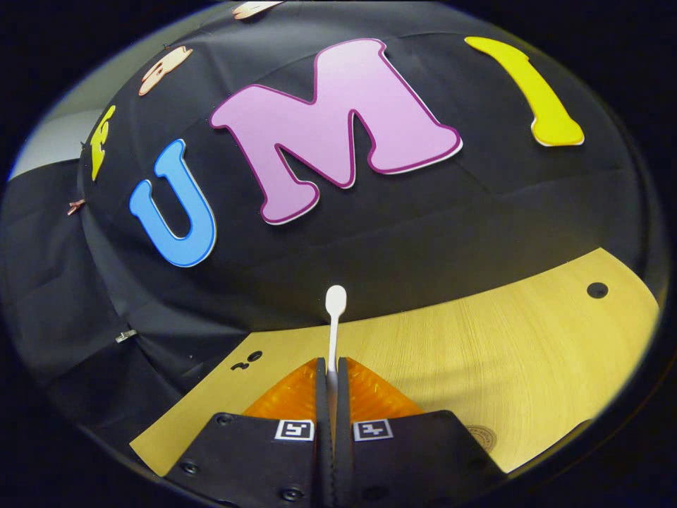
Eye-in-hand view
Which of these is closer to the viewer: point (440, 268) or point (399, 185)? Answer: Should be point (399, 185).
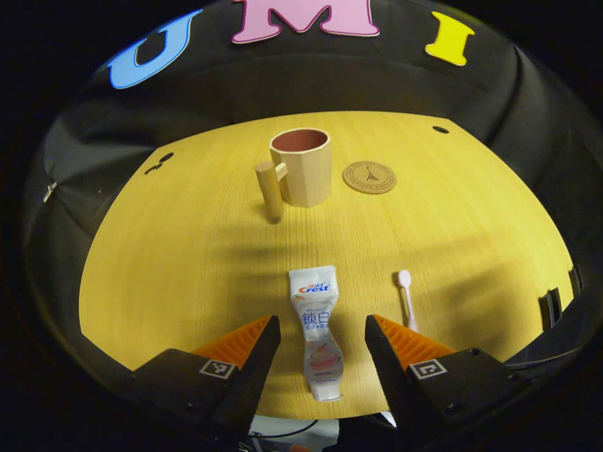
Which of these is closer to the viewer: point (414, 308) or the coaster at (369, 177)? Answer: Should be point (414, 308).
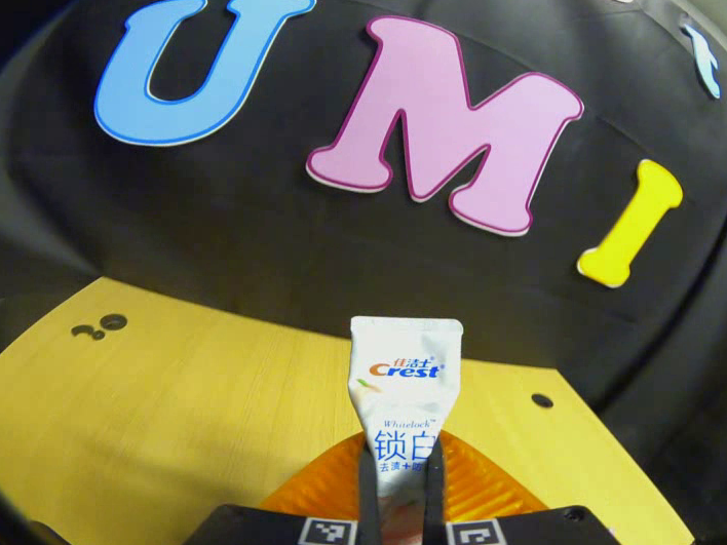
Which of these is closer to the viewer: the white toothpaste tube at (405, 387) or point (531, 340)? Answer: Should be the white toothpaste tube at (405, 387).
